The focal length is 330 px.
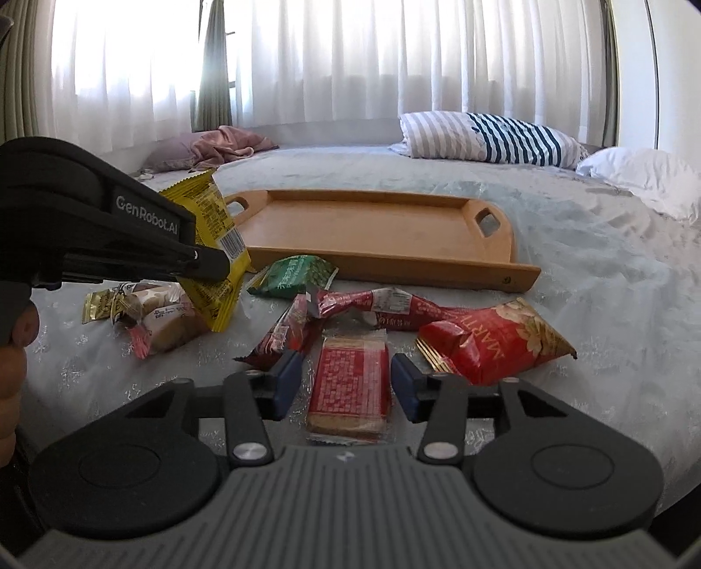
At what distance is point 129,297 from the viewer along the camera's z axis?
204mm

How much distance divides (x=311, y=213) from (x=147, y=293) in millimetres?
273

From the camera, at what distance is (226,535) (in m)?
0.035

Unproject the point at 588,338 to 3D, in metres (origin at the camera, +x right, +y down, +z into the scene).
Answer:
(0.172, 0.042, 0.185)

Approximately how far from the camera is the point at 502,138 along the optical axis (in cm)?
115.5

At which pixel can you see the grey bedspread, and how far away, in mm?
(592, 272), 280 mm

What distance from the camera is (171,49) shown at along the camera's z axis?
1142 mm

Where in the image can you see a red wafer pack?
(351, 385)

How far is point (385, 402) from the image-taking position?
0.124 m

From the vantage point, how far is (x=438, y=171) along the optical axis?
2.918ft

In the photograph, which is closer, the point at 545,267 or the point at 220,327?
the point at 220,327

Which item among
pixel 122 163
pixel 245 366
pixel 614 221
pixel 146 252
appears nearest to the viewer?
pixel 146 252

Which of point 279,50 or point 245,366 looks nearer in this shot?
point 245,366

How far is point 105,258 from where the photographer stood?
88mm

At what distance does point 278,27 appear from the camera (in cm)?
138.4

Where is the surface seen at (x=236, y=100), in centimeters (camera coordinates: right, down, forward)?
(-63.8, -103.2, 160.3)

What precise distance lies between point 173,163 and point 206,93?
0.586 meters

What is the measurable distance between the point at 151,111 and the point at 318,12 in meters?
1.016

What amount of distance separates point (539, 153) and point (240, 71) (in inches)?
63.75
